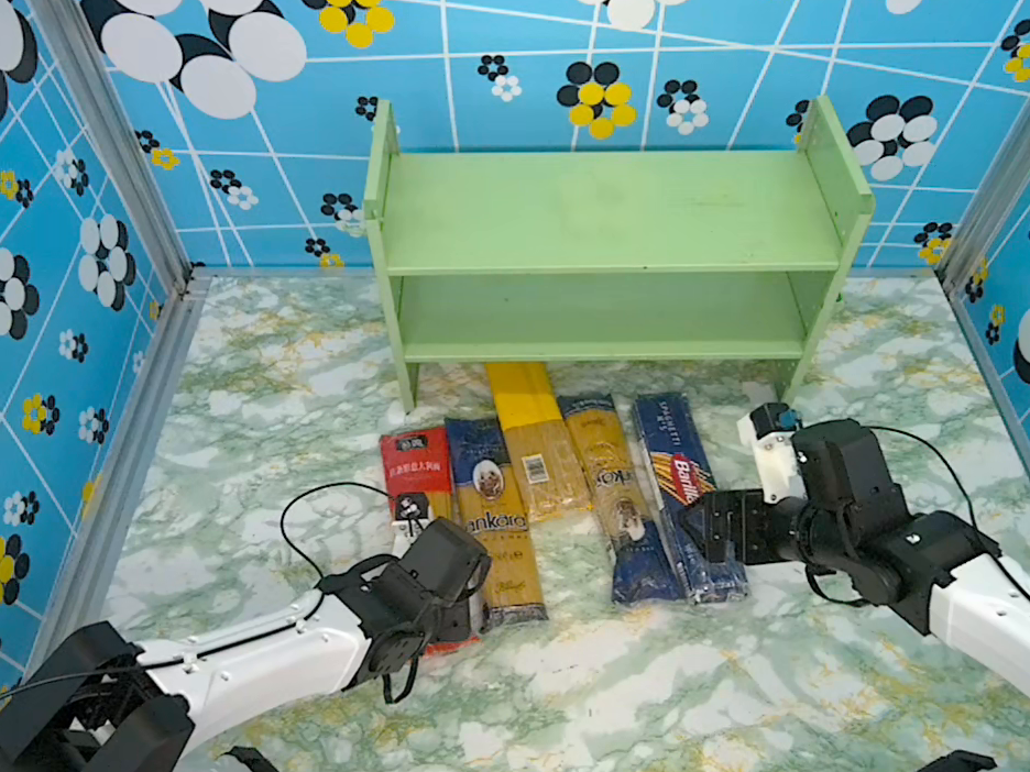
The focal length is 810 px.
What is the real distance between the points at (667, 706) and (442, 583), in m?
0.305
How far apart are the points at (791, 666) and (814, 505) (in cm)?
28.3
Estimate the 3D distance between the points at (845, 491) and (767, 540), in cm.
12.0
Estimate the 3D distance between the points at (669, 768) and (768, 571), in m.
0.244
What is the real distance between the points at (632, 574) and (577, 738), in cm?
17.5
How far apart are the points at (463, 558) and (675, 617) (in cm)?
31.1
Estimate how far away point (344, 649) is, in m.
0.588
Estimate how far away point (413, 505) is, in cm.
79.9
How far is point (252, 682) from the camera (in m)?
0.514
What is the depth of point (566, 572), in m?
0.928
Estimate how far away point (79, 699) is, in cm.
46.6
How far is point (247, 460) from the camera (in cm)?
102.6
